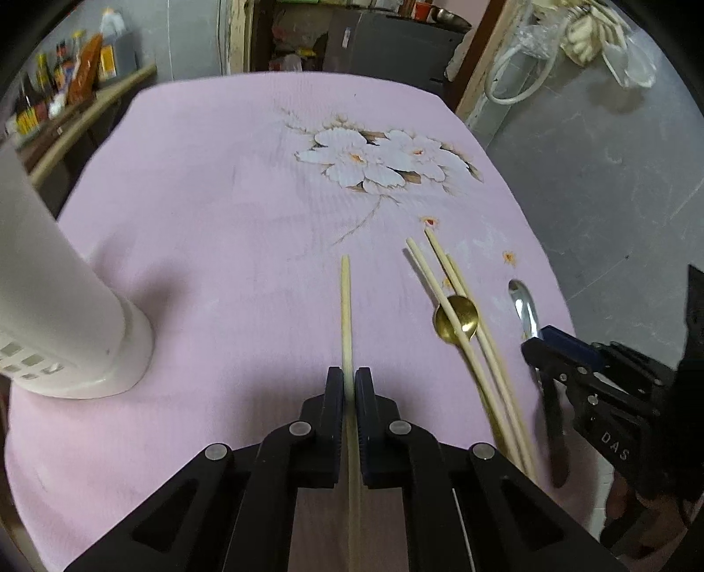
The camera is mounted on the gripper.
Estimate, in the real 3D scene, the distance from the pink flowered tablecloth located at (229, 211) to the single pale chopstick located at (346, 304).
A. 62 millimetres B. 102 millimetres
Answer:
B.
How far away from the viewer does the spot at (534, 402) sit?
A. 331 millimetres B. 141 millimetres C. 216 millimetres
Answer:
B.
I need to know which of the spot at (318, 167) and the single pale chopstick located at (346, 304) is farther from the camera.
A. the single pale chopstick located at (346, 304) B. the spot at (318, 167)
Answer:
B.
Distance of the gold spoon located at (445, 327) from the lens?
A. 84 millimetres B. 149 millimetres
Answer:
B.
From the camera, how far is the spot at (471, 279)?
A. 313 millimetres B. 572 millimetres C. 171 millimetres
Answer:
C.
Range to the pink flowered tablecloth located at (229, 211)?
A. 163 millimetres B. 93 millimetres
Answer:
A.
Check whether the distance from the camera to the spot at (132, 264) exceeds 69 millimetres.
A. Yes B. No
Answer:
A.
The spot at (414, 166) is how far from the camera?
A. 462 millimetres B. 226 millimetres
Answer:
B.
